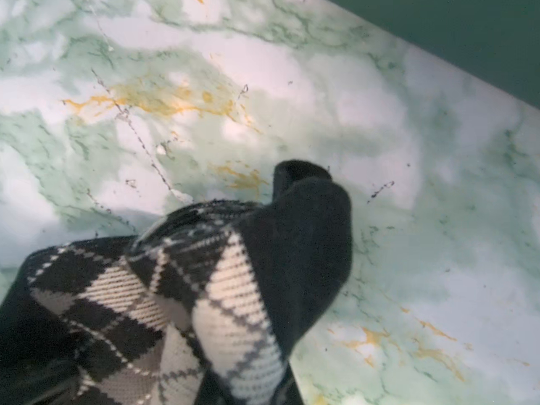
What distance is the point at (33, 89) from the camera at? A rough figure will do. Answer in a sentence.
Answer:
The distance from the camera to the point at (33, 89) is 113 mm.
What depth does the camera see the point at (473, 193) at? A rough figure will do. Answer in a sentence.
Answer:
Looking through the camera, the point at (473, 193) is about 138 mm away.
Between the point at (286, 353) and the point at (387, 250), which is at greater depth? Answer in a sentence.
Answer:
Between the point at (286, 353) and the point at (387, 250), the object deeper in the scene is the point at (387, 250).
